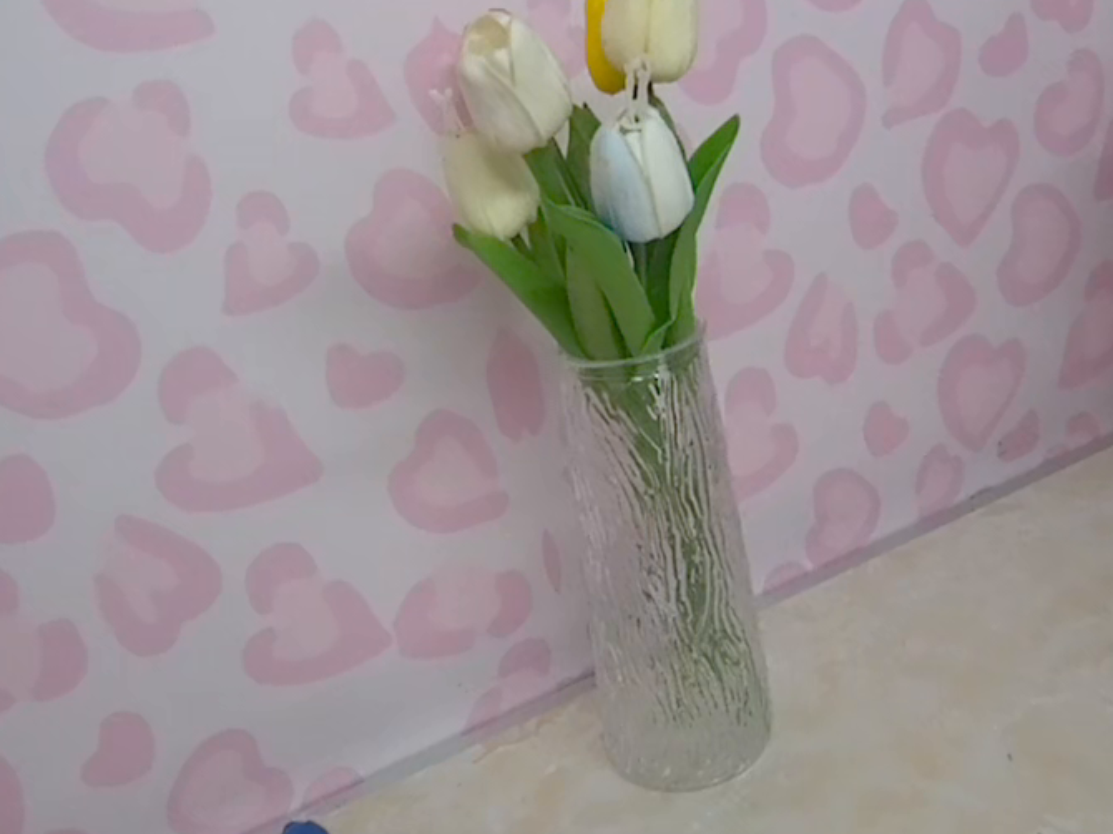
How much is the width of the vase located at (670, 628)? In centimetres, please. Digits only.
7.2
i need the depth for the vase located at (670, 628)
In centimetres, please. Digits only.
49.7
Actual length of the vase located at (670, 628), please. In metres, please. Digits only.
0.195
